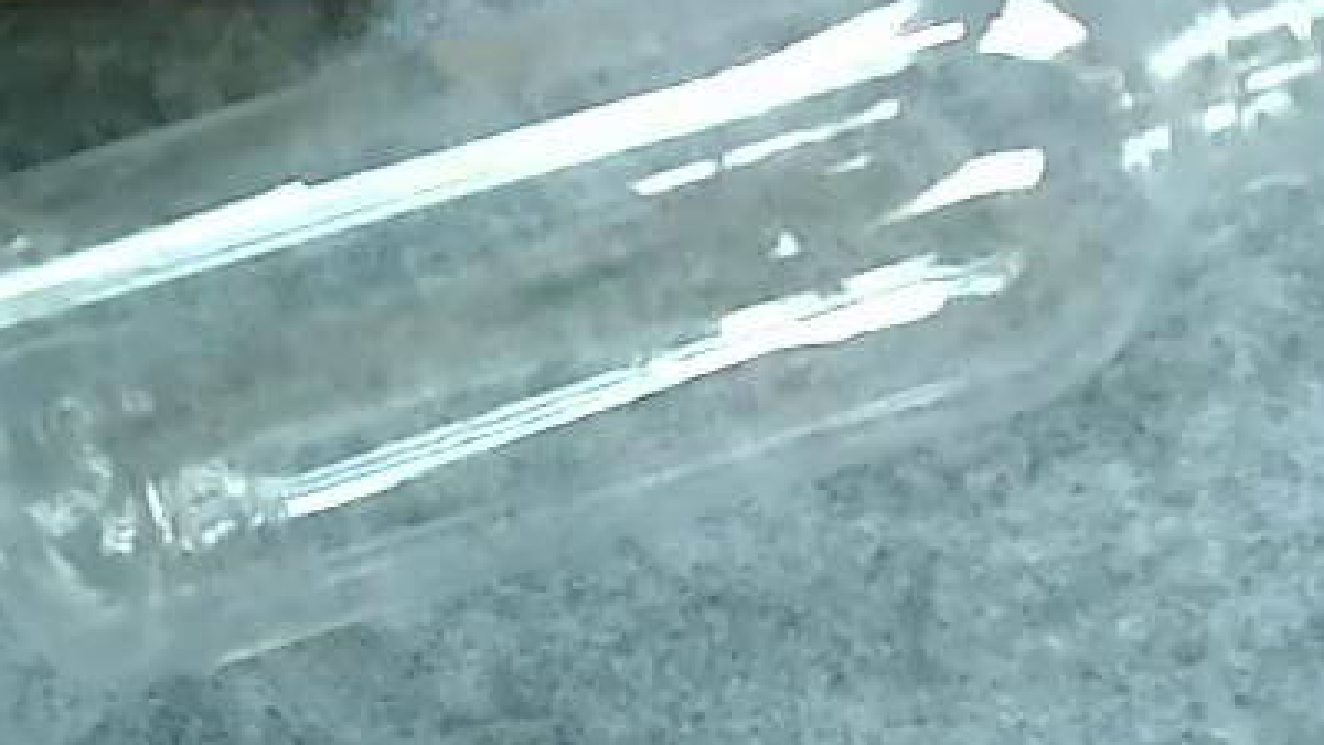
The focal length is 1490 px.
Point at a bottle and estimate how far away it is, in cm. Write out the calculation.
Pixel: (269, 369)
Opposite edges: (580, 8), (731, 485)
Size in the image = sqrt((731 - 580)^2 + (485 - 8)^2) = 500 px
Physical size: about 4.9 cm
Depth = focal length * physical size / size in the image = 1490 * 4.9 / 500 = 14.6 cm
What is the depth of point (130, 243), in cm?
14.4
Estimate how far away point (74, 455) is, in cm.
14.2
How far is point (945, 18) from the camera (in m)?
0.14
